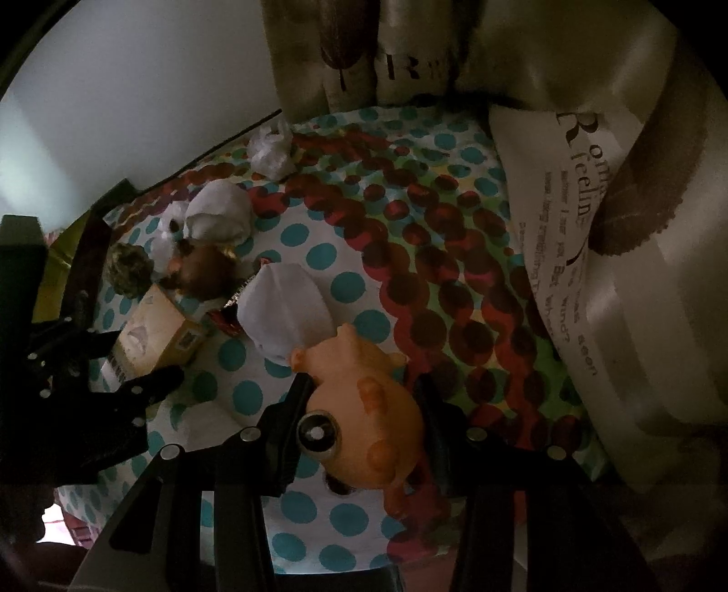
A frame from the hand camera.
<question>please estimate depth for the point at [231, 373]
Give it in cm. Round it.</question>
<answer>roughly 18 cm</answer>
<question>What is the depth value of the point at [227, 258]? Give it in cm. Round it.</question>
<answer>roughly 19 cm</answer>
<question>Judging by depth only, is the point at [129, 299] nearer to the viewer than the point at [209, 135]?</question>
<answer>yes</answer>
